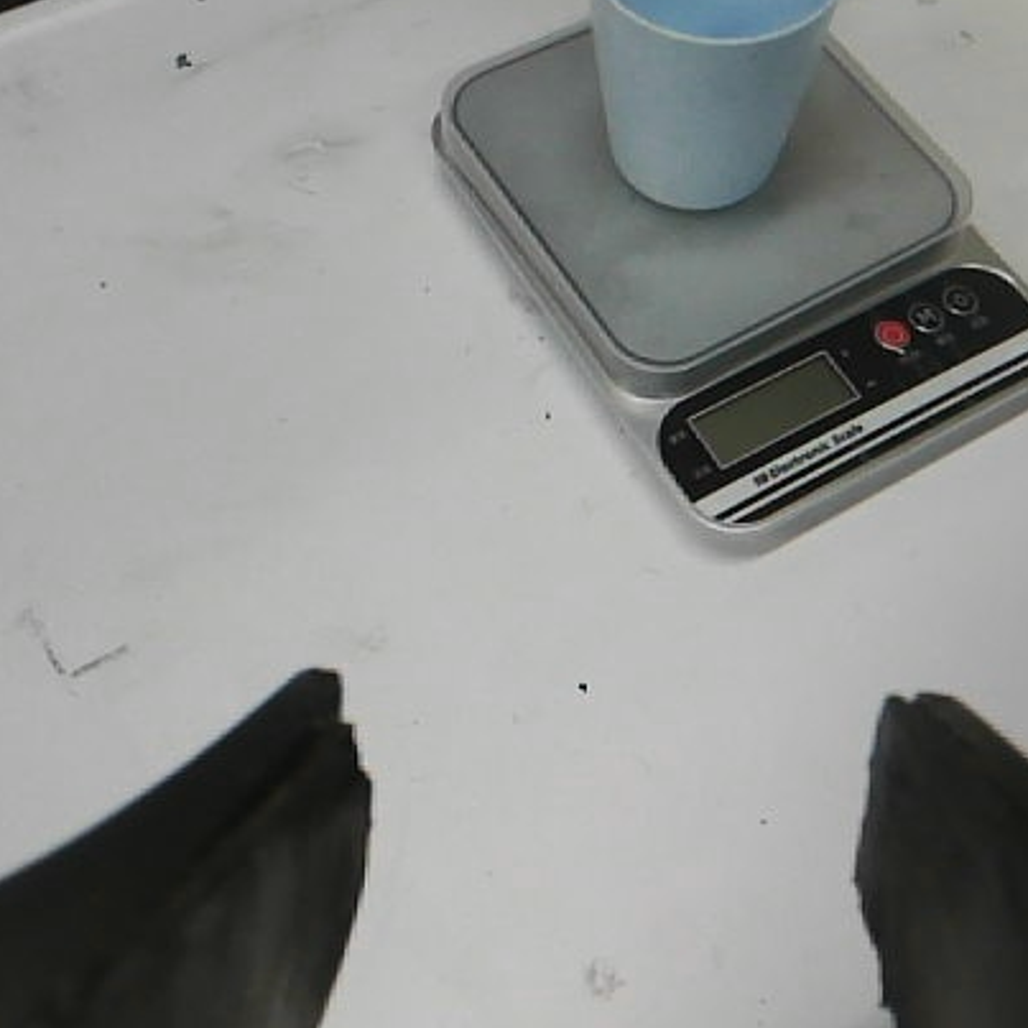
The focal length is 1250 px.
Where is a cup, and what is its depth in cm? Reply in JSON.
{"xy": [682, 62], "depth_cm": 34.7}
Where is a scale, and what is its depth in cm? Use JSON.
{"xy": [792, 348], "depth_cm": 41.0}
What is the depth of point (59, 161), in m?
0.46
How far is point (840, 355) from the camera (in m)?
0.41
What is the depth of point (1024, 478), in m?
0.41
